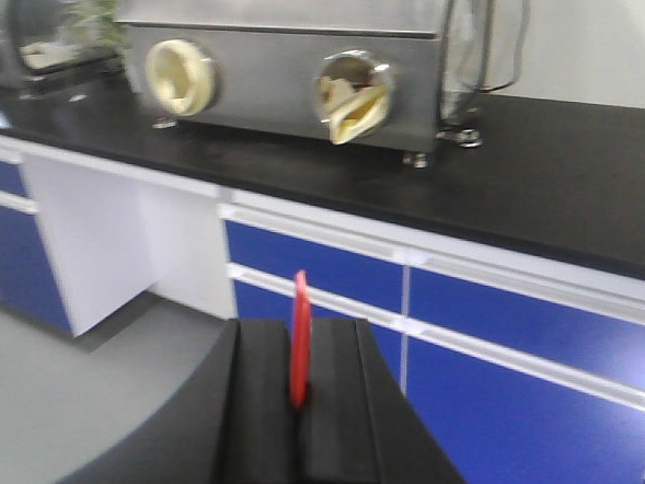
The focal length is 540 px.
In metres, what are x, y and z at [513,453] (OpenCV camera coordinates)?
(0.321, 0.357, 0.951)

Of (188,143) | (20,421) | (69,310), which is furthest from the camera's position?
(69,310)

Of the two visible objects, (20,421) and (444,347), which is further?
(20,421)

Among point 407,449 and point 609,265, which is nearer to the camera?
point 407,449

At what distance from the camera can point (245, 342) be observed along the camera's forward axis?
0.108m

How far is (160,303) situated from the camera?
1.862 metres

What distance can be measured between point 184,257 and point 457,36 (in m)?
1.058

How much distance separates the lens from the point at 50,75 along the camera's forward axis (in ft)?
4.902

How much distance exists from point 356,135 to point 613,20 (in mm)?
702

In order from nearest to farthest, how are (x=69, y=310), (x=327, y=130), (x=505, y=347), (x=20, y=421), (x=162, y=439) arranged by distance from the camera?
(x=162, y=439), (x=505, y=347), (x=327, y=130), (x=20, y=421), (x=69, y=310)

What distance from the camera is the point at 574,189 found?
86.8cm

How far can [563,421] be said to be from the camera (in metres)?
0.866

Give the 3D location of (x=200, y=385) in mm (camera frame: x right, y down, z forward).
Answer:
(-20, 24, 89)

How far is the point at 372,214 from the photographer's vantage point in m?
0.843

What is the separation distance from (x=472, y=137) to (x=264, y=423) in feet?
3.420

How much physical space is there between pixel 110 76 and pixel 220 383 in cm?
176.3

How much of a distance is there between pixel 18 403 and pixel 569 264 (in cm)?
145.3

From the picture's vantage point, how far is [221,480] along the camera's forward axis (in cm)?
7.3

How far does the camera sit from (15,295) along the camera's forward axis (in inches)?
65.90

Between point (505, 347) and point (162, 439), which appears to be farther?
point (505, 347)

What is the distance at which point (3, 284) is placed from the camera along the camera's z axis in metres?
1.682

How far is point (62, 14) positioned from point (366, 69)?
1.066 meters

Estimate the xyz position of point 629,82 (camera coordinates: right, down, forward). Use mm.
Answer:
(683, -357, 1232)
